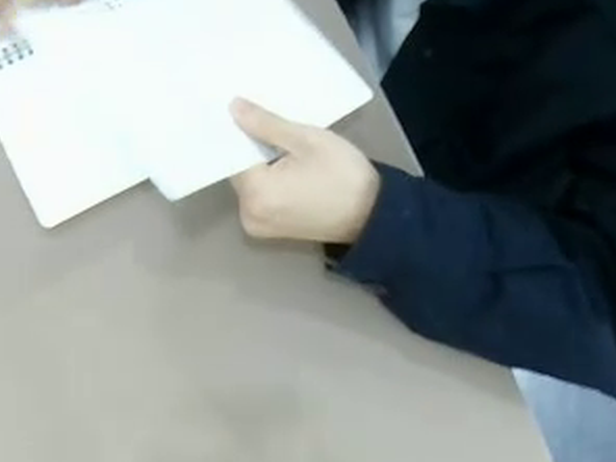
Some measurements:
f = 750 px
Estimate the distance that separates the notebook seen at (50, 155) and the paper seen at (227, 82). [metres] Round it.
0.14
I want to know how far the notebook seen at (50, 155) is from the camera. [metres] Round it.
0.51
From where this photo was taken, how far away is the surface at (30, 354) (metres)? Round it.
0.46
